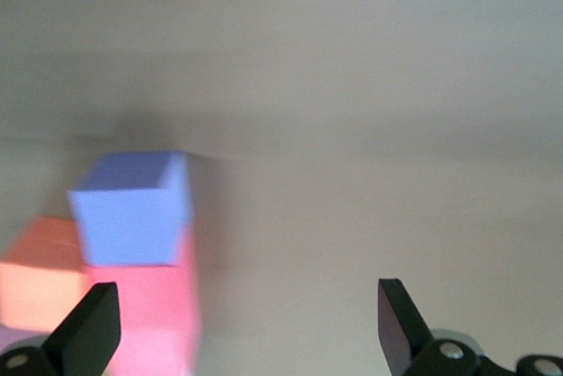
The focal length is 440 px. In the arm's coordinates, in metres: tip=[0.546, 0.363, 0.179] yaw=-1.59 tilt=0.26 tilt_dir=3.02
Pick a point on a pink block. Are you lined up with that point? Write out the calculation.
Pink block: at (156, 353)
Where the gripper would land: (268, 120)
Offset right in the picture ≈ -0.087 m
Offset up in the picture ≈ -0.169 m
Picture right, in the arm's axes = (cos(yaw), sin(yaw)) = (cos(-1.59), sin(-1.59)) = (-0.019, -1.000)
Picture up, in the arm's axes = (-sin(yaw), cos(yaw)) = (1.000, -0.019)
Move = offset right * picture right + offset up * picture up = -0.087 * (-0.019, -1.000) + (-0.169) * (1.000, -0.019) = (-0.167, 0.090) m
Goal = tip + move = (0.546, 0.363) + (-0.167, 0.090) = (0.379, 0.453) m
Length of the move = sqrt((-0.167)^2 + 0.090^2) = 0.190 m
Lined up (within 0.02 m)? 0.190 >= 0.02, so no
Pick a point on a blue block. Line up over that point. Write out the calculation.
Blue block: at (131, 206)
Where the gripper would land: (268, 120)
Offset right in the picture ≈ -0.087 m
Offset up in the picture ≈ -0.036 m
Picture right, in the arm's axes = (cos(yaw), sin(yaw)) = (cos(-1.59), sin(-1.59)) = (-0.019, -1.000)
Picture up, in the arm's axes = (-sin(yaw), cos(yaw)) = (1.000, -0.019)
Move = offset right * picture right + offset up * picture up = -0.087 * (-0.019, -1.000) + (-0.036) * (1.000, -0.019) = (-0.034, 0.088) m
Goal = tip + move = (0.546, 0.363) + (-0.034, 0.088) = (0.512, 0.451) m
Length of the move = sqrt((-0.034)^2 + 0.088^2) = 0.094 m
Already lined up (within 0.02 m)? 0.094 >= 0.02, so no
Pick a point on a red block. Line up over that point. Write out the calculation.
Red block: at (40, 278)
Where the gripper would land: (268, 120)
Offset right in the picture ≈ -0.164 m
Offset up in the picture ≈ -0.100 m
Picture right, in the arm's axes = (cos(yaw), sin(yaw)) = (cos(-1.59), sin(-1.59)) = (-0.019, -1.000)
Picture up, in the arm's axes = (-sin(yaw), cos(yaw)) = (1.000, -0.019)
Move = offset right * picture right + offset up * picture up = -0.164 * (-0.019, -1.000) + (-0.100) * (1.000, -0.019) = (-0.097, 0.166) m
Goal = tip + move = (0.546, 0.363) + (-0.097, 0.166) = (0.449, 0.529) m
Length of the move = sqrt((-0.097)^2 + 0.166^2) = 0.192 m
Already lined up (within 0.02 m)? 0.192 >= 0.02, so no
